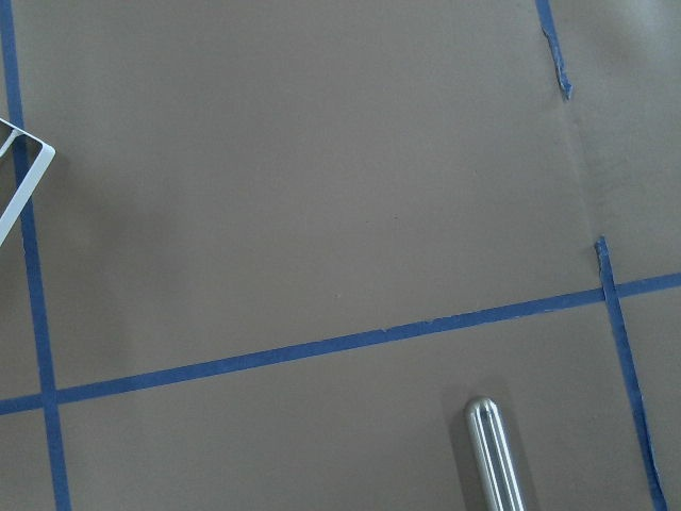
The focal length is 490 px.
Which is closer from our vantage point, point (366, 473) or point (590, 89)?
point (366, 473)

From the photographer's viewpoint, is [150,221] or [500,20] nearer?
[150,221]

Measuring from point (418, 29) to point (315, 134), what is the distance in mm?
114

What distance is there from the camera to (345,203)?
35.9cm

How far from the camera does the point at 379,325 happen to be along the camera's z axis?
35.1 cm

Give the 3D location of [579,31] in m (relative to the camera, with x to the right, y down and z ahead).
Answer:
(0.183, -0.174, 0.379)

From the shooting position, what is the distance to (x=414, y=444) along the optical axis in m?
0.343

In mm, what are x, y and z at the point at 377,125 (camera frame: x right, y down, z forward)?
(27, -99, 366)

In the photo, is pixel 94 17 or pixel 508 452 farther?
pixel 94 17

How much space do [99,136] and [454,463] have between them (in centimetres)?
34.3

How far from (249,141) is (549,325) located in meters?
0.254

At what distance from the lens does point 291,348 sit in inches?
13.67

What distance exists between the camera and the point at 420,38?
1.228 ft

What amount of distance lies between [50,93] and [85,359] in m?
0.195

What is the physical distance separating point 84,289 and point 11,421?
0.101m

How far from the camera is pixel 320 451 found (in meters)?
0.340

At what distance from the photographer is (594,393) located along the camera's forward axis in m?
0.350

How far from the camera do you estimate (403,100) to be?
1.210 feet

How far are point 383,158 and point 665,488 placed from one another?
0.306 meters

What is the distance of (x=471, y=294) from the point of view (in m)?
0.355

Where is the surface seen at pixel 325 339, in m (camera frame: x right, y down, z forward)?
(-0.011, 0.057, 0.348)
